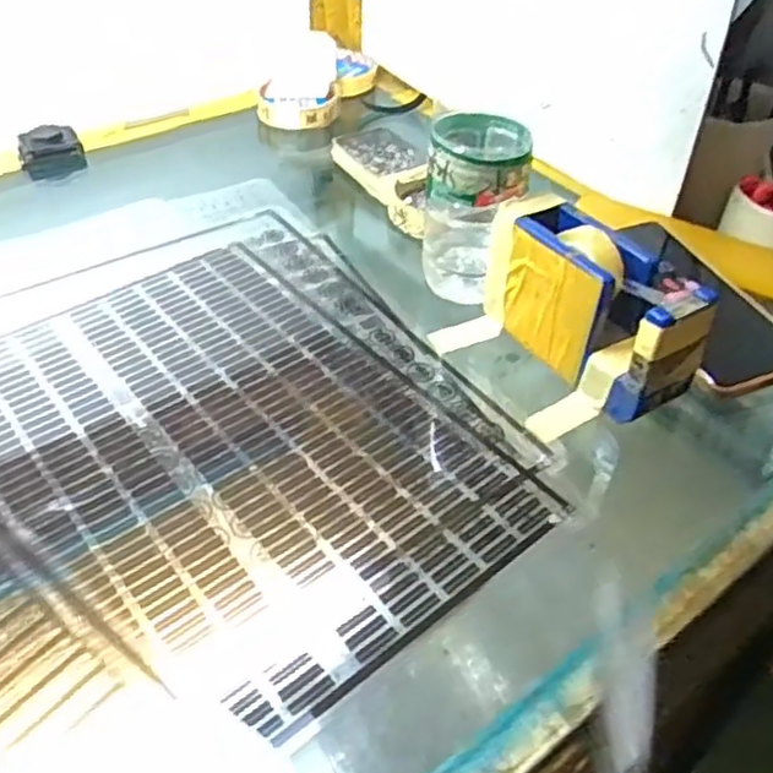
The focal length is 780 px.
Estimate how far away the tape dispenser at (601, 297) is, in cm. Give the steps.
Edge pixels: (489, 254), (698, 370)
Actual span: about 14.1 cm
Apparent span = sqrt((698 - 489)^2 + (370 - 254)^2) = 239 px
Depth = focal length * actual span / apparent span = 780 * 14.1 / 239 = 46.0 cm
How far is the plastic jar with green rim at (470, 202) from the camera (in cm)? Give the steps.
Edge pixels: (482, 112), (465, 306)
Actual span: about 12.9 cm
Apparent span = sqrt((482 - 465)^2 + (306 - 112)^2) = 195 px
Depth = focal length * actual span / apparent span = 780 * 12.9 / 195 = 51.6 cm
